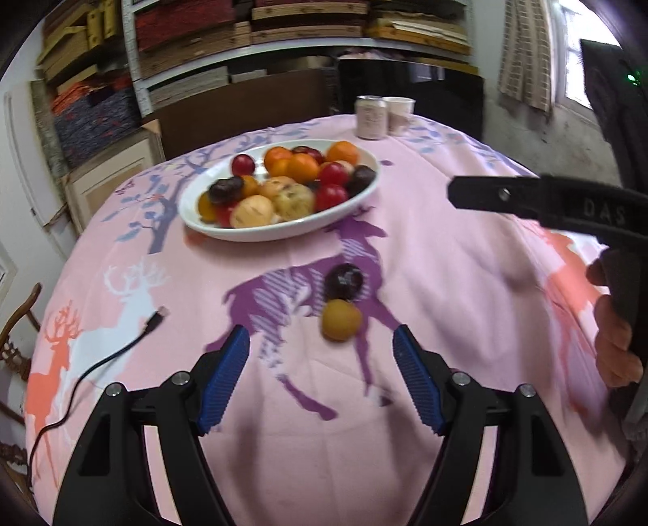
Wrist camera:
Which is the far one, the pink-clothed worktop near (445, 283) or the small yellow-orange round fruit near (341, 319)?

The pink-clothed worktop is the more distant one.

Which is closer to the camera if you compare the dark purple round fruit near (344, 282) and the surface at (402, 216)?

The closer one is the dark purple round fruit near (344, 282).

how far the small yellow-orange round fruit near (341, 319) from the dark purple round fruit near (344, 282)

The distance is about 0.029 meters.

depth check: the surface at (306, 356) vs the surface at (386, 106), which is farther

I think the surface at (386, 106).

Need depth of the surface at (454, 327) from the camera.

It's 0.163 meters away.

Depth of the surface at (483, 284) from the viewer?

Its depth is about 0.187 meters.

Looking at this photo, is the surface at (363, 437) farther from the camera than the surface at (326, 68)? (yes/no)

no

